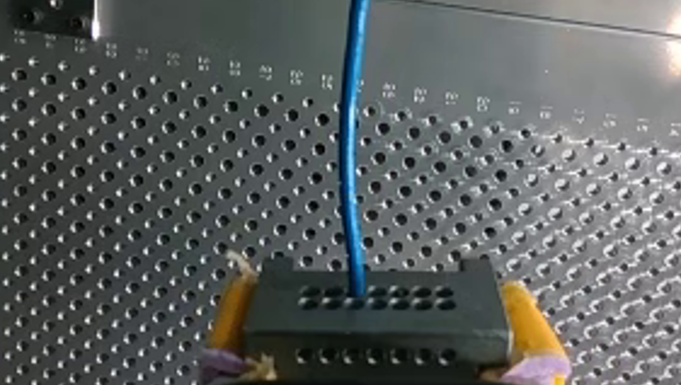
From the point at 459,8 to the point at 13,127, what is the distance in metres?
0.303

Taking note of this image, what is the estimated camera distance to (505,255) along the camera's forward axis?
486mm

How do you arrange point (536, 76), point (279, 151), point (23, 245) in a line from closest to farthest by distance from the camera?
point (536, 76), point (279, 151), point (23, 245)

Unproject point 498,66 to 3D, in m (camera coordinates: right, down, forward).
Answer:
(0.098, -0.078, 0.450)

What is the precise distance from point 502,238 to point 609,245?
2.75 inches

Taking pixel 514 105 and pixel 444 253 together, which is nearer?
pixel 514 105

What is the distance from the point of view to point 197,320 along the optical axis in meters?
0.526

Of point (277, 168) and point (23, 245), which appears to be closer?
point (277, 168)

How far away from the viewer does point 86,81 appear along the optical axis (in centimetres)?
48.3

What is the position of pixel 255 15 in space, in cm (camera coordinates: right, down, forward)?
(-5.3, -11.0, 45.7)

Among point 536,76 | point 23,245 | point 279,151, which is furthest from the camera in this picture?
point 23,245

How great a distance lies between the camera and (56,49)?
47.8 cm

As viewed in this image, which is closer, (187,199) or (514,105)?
(514,105)

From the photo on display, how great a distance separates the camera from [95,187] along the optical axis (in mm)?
507

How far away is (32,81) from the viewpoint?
1.594 ft

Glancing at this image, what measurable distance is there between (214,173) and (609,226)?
10.39 inches

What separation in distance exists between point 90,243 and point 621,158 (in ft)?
1.190

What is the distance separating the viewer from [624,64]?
0.441 meters

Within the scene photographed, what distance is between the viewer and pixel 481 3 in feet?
1.444

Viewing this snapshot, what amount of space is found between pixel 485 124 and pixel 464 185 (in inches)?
1.67

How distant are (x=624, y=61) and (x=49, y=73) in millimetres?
364

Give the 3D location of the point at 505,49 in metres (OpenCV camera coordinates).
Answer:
(0.102, -0.088, 0.446)

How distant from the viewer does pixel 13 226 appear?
519mm
